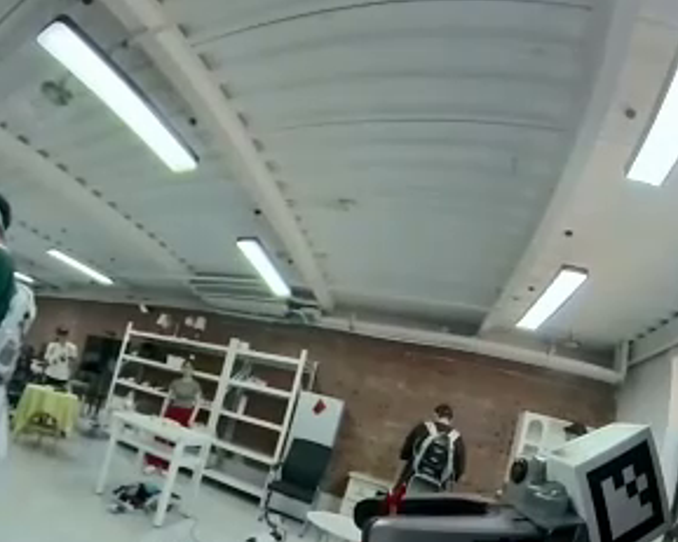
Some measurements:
**Question:** Find the depth of point (x=381, y=160).
**Answer:** 8.5ft.

**Question:** From this vantage point, how far off is point (x=383, y=421)?
**Answer:** 14.1ft.

**Question:** Depth estimate for point (x=475, y=296), please.
**Answer:** 13.7ft.

**Question:** Tell me the distance from the camera to point (x=64, y=320).
**Answer:** 14.9ft.

**Question:** Which has the larger depth value, point (x=432, y=85) or point (x=153, y=205)?
**Answer:** Point (x=153, y=205).

**Question:** the depth at point (x=482, y=317)?
**Answer:** 15.1ft.

**Question:** Distance of point (x=381, y=160) relative to point (x=64, y=320)?
**Answer:** 17.0ft.

**Question:** Measure the straight-line distance from point (x=475, y=296) to point (x=383, y=421).
**Answer:** 5.8ft.

